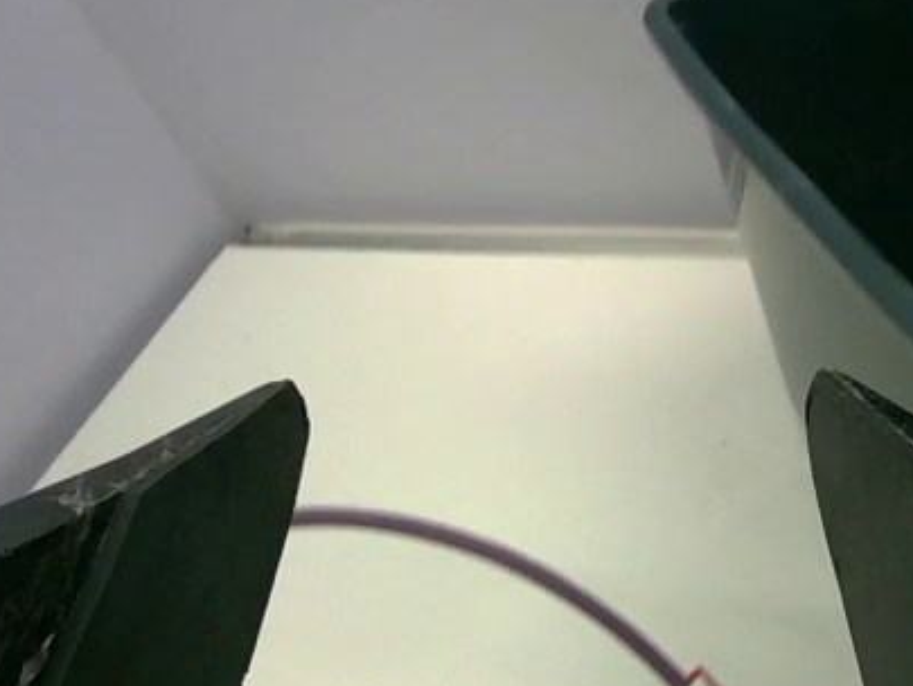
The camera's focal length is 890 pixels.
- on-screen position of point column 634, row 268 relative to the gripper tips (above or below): above
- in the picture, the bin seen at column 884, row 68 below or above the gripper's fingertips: above
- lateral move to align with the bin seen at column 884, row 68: right 171 mm
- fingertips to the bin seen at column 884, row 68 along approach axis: 319 mm
